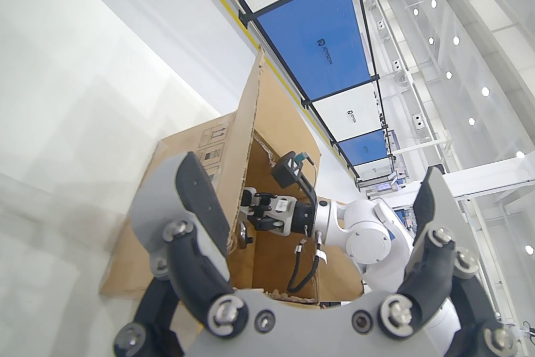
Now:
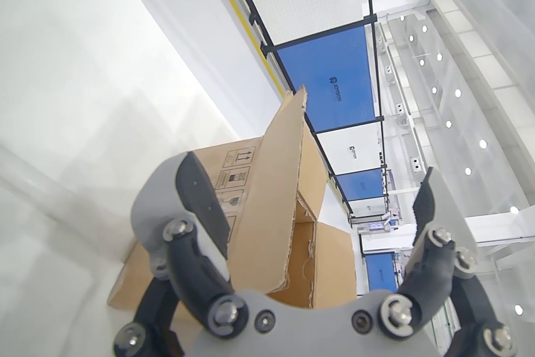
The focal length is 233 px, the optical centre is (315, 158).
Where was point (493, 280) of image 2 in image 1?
[503, 225]
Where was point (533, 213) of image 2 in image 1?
out of view
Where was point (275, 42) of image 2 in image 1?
[253, 9]
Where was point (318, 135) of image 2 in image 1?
[314, 103]
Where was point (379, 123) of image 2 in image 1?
[374, 83]
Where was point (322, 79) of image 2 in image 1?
[309, 43]
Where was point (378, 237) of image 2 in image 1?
[386, 197]
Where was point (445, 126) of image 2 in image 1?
[445, 77]
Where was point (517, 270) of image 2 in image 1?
[526, 212]
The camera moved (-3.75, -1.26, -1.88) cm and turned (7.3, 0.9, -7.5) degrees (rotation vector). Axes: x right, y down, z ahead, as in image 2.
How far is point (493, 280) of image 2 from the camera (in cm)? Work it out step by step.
Same point in image 1: (503, 225)
Lens distortion: too large to triangulate
Depth by eye: about 558.4 cm
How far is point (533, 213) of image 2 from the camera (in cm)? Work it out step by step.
Same point in image 1: out of view, so can't triangulate
Depth by eye: about 444.3 cm
